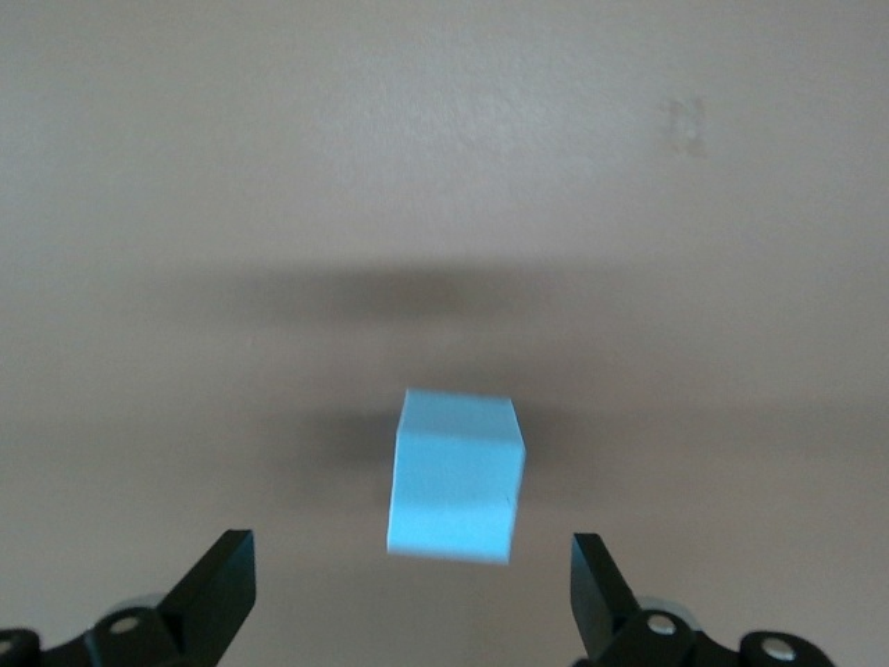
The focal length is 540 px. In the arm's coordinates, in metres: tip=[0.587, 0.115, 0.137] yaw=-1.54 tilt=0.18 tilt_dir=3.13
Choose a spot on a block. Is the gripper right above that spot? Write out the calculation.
Block: at (457, 474)
Spot straight below the gripper: (426, 435)
Gap right in the image ≈ 0.014 m
Gap up in the image ≈ -0.016 m
Image right, in the arm's axes = (cos(yaw), sin(yaw)) = (cos(-1.54), sin(-1.54)) = (0.031, -1.000)
Image up, in the arm's axes = (-sin(yaw), cos(yaw)) = (1.000, 0.031)
Move = gap right × image right + gap up × image up = 0.014 × (0.031, -1.000) + (-0.016) × (1.000, 0.031) = (-0.016, -0.014) m
New position = tip + move = (0.587, 0.115) + (-0.016, -0.014) = (0.571, 0.101) m
Length of the move = √((-0.016)² + (-0.014)²) = 0.021 m
Lined up (within 0.02 m)? 0.021 ≥ 0.02, so no
